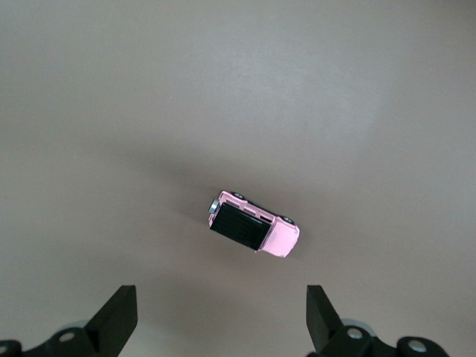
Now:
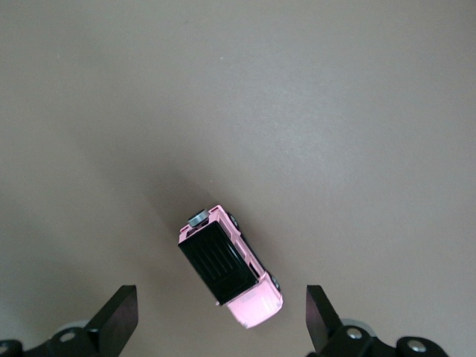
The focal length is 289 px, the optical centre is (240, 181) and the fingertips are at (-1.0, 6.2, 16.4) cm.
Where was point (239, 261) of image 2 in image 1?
[252, 219]
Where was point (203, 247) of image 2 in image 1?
[225, 222]
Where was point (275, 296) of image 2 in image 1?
[291, 228]
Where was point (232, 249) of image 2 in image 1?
[243, 214]
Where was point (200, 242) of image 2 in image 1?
[220, 219]
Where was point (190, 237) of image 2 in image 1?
[214, 220]
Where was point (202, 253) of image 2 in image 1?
[227, 226]
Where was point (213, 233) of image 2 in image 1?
[226, 210]
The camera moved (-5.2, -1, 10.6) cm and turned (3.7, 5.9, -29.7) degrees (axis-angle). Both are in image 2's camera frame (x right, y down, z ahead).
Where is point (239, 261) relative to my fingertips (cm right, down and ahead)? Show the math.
In image 1: (252, 219)
Lens distortion: small
Corrected for the turn = (252, 219) rotated by (-3.7, -5.9, 29.7) degrees = (198, 231)
Parallax in x = 198 - 239 = -41 px
Pixels from centre = 198 - 240 = -42 px
Depth = (focal length * move right - pixels from centre * move ahead) / parallax = (289 * (-5.2) - (-42) * 10.6) / (-41) = (-1502.8 - (-445.2)) / (-41) = -1057.6 / (-41) = 25.8 cm
Right of the camera = (x - centre x) * depth / focal length = (239 - 240) * 25.8 / 289 = -0.1 cm
Down from the camera = (y - centre y) * depth / focal length = (261 - 181) * 25.8 / 289 = 7.1 cm
From the fingertips = (right, down, depth) - fingertips = (-0.1, 7.1, 25.8) - (-1.0, 6.2, 16.4) = (0.9, 0.9, 9.4) cm
If I closed now, would that point be between the fingertips? no
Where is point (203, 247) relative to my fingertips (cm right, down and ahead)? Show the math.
In image 1: (225, 222)
Lens distortion: small
Corrected for the turn = (225, 222) rotated by (-3.7, -5.9, 29.7) degrees = (172, 220)
Parallax in x = 172 - 203 = -31 px
Pixels from centre = 172 - 240 = -68 px
Depth = (focal length * move right - pixels from centre * move ahead) / parallax = (289 * (-5.2) - (-68) * 10.6) / (-31) = (-1502.8 - (-720.8)) / (-31) = -782 / (-31) = 25.2 cm
Right of the camera = (x - centre x) * depth / focal length = (203 - 240) * 25.2 / 289 = -3.2 cm
Down from the camera = (y - centre y) * depth / focal length = (247 - 181) * 25.2 / 289 = 5.8 cm
From the fingertips = (right, down, depth) - fingertips = (-3.2, 5.8, 25.2) - (-1.0, 6.2, 16.4) = (-2.2, -0.4, 8.8) cm
If I closed now, would that point be between the fingertips? no
